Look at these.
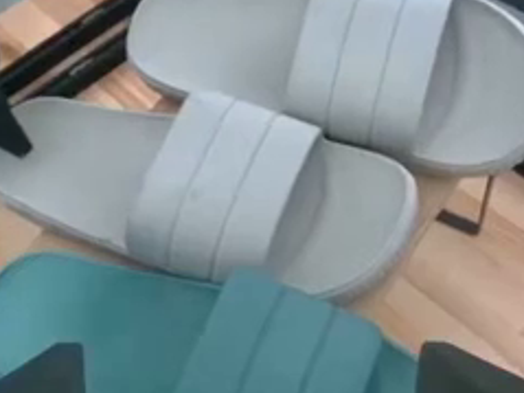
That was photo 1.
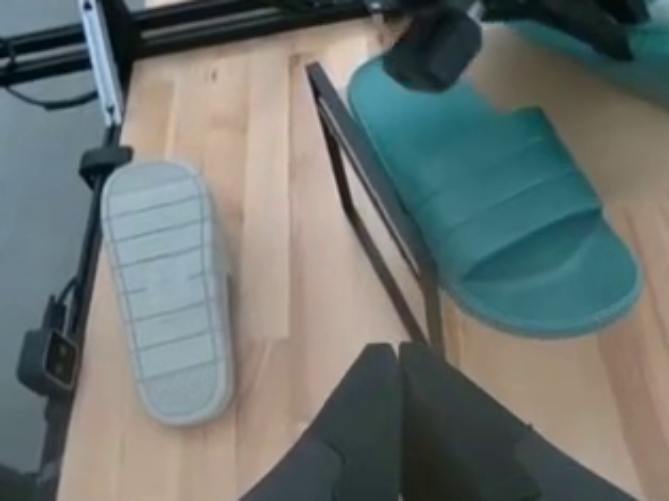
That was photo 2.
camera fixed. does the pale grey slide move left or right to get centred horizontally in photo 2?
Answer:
right
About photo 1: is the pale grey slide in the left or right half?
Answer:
right
